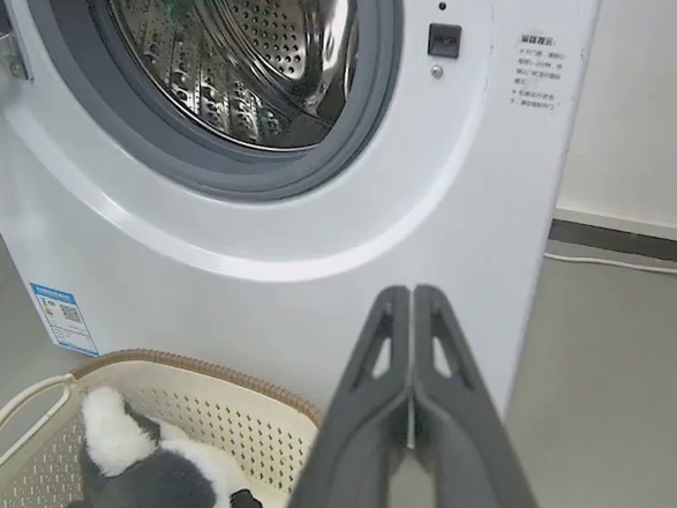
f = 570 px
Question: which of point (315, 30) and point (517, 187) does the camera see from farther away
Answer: Point (315, 30).

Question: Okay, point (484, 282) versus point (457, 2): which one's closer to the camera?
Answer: Point (457, 2).

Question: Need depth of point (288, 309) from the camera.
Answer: 58.1 cm.

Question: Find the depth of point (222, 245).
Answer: 58.9 cm.

